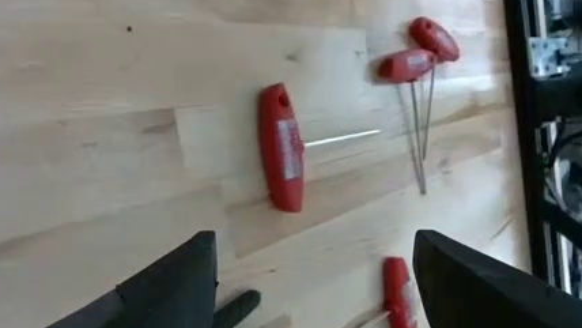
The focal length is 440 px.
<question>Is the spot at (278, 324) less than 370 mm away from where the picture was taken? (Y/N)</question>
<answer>Y</answer>
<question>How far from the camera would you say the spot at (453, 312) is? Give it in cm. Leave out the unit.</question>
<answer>8.7</answer>
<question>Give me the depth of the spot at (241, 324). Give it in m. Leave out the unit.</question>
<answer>0.246</answer>
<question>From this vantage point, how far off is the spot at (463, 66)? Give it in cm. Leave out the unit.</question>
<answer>47.7</answer>
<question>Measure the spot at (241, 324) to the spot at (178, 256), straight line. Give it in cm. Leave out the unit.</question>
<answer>17.4</answer>
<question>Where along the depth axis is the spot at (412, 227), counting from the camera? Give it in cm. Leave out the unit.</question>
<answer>38.4</answer>
